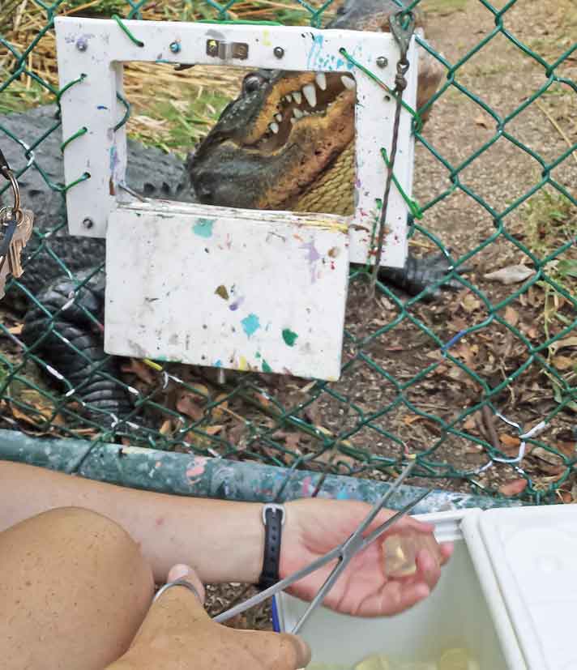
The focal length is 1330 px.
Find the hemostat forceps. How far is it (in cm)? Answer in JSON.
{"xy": [331, 556], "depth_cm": 88.5}
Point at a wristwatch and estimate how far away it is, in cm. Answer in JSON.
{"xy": [271, 544], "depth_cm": 95.5}
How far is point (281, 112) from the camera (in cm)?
119.2
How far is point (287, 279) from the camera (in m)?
0.95
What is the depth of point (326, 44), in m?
0.88
